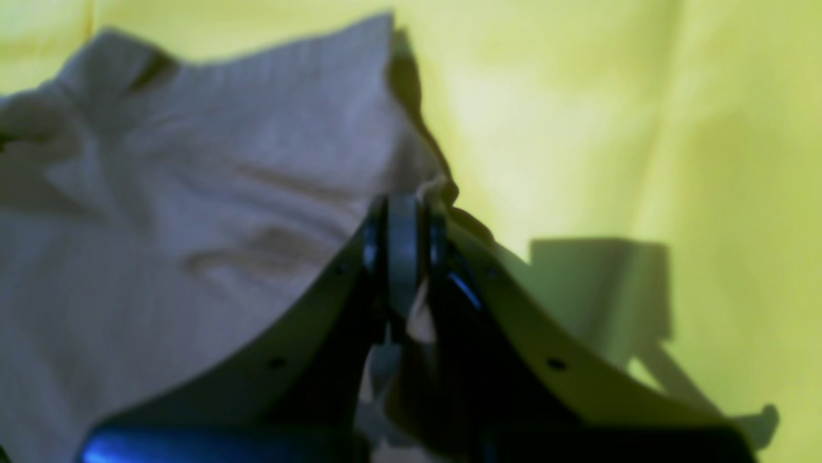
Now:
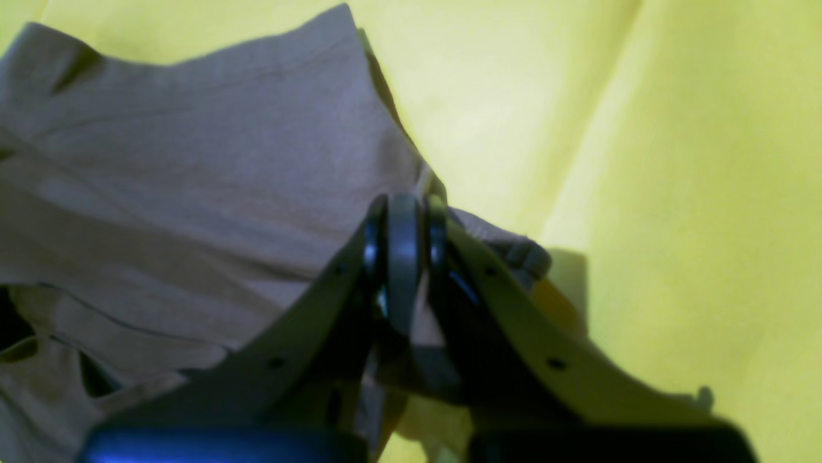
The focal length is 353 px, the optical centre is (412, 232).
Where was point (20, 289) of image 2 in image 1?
out of view
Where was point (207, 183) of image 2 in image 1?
hidden
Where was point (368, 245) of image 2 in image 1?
on the gripper
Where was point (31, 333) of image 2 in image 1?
out of view
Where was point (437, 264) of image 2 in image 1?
on the gripper
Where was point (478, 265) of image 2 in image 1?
on the gripper
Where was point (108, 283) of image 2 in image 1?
out of view
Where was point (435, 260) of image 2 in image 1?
on the gripper
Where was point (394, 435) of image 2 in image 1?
out of view
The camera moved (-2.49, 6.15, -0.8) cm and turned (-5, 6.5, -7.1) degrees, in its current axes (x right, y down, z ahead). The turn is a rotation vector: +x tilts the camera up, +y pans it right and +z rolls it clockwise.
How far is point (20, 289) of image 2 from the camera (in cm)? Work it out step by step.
Same point in image 1: out of view, so can't triangulate
Depth ≈ 14.6 cm
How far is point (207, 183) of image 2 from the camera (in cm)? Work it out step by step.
Same point in image 1: hidden, so can't triangulate
Depth ≈ 14.3 cm
